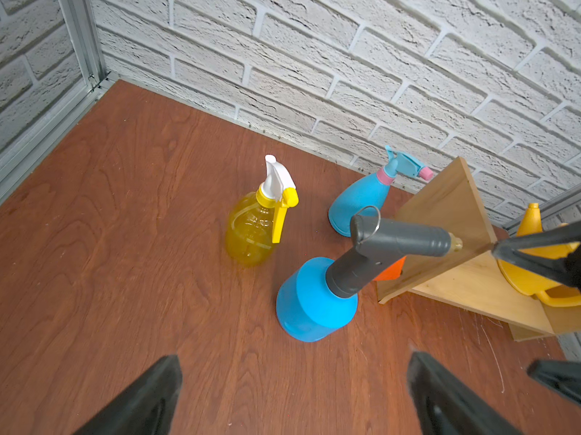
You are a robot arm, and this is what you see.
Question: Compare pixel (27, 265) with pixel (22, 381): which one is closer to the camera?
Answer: pixel (22, 381)

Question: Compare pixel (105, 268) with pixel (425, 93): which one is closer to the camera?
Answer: pixel (105, 268)

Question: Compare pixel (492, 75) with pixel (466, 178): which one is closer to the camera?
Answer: pixel (466, 178)

